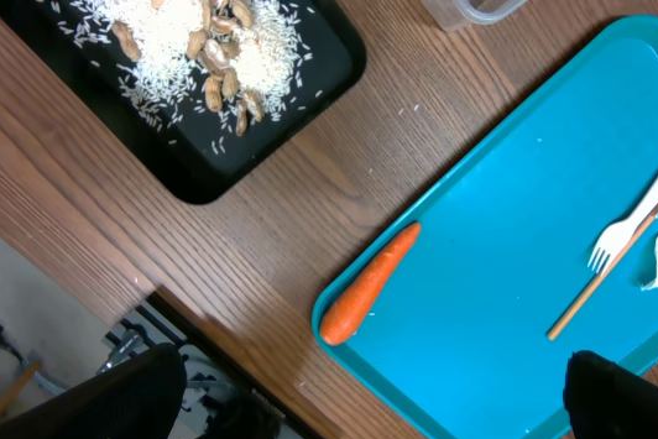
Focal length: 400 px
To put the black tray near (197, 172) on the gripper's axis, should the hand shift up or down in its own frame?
down
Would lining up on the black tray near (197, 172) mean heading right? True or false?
false
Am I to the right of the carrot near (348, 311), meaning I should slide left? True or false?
true
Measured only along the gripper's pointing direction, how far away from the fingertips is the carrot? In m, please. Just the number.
0.22
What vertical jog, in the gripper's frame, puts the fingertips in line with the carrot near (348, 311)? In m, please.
0.16 down
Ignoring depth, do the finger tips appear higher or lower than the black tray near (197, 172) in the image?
lower
